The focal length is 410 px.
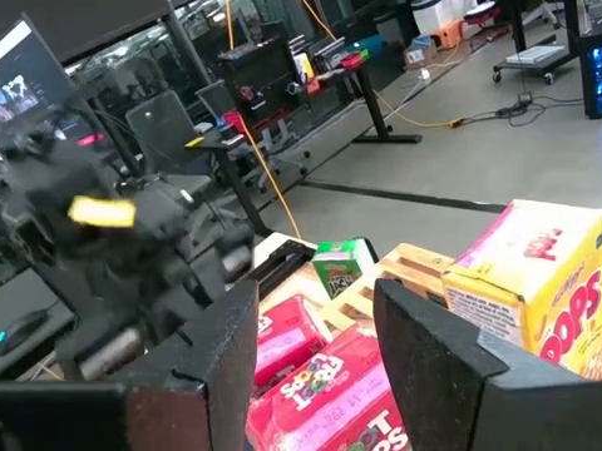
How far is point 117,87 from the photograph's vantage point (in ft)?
11.231

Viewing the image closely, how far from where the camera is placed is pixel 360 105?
4.715 meters

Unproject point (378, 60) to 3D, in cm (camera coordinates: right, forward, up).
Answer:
(89.0, 473.8, 191.6)

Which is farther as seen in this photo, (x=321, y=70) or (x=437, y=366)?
(x=321, y=70)

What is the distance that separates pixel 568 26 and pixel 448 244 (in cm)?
223.2

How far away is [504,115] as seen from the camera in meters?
3.024

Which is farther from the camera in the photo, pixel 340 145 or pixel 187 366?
pixel 340 145

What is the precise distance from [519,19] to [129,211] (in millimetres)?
4360

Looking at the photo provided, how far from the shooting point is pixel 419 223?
7.571ft

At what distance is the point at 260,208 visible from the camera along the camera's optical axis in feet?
11.114

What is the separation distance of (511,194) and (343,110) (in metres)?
2.808

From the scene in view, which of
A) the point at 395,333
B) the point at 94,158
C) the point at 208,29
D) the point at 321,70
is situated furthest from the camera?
the point at 208,29

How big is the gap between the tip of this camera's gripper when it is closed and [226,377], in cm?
4.6

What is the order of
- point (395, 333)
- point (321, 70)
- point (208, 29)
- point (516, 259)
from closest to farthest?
point (395, 333) → point (516, 259) → point (321, 70) → point (208, 29)

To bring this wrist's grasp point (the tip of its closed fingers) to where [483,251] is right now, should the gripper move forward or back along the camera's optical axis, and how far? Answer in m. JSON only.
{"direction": "forward", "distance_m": 0.089}

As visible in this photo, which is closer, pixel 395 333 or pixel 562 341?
pixel 395 333

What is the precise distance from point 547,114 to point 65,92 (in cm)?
291.1

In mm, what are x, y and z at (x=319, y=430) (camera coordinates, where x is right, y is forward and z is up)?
(7, 157, -79)

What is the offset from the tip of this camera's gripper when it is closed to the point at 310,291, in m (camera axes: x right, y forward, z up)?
(0.011, 0.617, -0.099)

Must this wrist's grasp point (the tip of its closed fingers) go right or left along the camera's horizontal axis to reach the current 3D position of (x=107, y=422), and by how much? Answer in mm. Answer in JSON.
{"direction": "left", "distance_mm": 22}

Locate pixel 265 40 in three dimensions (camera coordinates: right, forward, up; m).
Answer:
(-0.218, 2.430, 1.117)

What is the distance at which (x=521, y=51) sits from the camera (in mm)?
3623

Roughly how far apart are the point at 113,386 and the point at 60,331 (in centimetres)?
105.7

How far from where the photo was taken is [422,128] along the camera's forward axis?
11.320ft

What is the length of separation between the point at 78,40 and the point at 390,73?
3312mm

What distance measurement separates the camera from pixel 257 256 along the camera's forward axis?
0.896 meters

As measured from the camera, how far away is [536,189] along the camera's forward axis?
2.145 m
